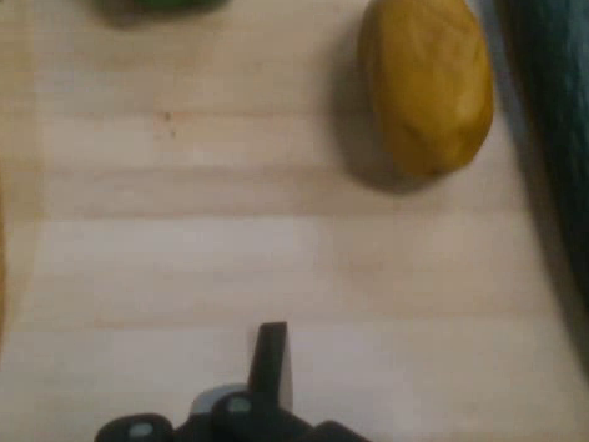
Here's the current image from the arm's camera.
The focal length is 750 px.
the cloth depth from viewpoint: cloth not visible
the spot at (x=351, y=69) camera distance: 0.365 metres
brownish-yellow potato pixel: (x=426, y=73)
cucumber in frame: yes
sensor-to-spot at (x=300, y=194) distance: 0.351 metres
